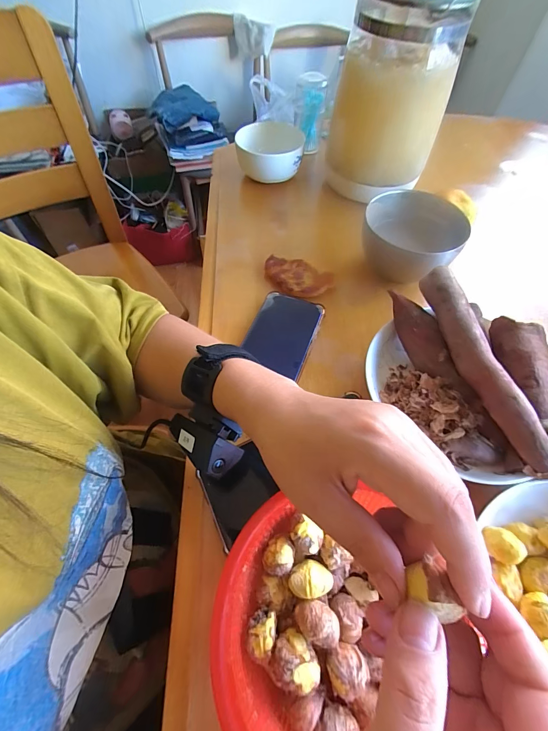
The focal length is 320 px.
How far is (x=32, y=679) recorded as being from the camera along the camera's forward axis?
175mm

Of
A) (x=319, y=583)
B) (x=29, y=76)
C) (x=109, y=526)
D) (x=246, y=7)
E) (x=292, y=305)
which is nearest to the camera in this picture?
(x=319, y=583)

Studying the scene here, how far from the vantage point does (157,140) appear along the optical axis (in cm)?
130.2

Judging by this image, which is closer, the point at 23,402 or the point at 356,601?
the point at 23,402

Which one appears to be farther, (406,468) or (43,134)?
(43,134)

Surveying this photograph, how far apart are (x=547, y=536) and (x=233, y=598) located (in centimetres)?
22.1

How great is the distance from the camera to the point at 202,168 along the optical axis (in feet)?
3.796

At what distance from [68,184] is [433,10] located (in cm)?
86.7

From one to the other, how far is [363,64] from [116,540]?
1.871 feet

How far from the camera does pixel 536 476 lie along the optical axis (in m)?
0.256

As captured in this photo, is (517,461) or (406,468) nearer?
(406,468)

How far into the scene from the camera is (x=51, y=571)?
0.622ft

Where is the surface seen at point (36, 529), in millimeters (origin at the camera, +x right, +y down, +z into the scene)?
(-139, 97, 191)

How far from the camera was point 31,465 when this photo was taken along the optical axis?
0.614 feet

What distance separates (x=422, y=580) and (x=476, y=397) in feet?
0.637

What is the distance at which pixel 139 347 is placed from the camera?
29.6cm

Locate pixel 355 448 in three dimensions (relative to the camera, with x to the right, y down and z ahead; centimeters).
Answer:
(3.6, 3.7, 14.4)

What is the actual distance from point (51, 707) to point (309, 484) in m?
0.184

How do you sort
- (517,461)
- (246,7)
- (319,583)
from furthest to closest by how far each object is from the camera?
(246,7)
(517,461)
(319,583)

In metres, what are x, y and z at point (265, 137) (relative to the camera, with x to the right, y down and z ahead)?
(-0.014, -0.379, 0.539)

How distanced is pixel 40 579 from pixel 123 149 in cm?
159.0

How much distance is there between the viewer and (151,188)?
1.463m

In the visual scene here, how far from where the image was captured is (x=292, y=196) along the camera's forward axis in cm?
51.4
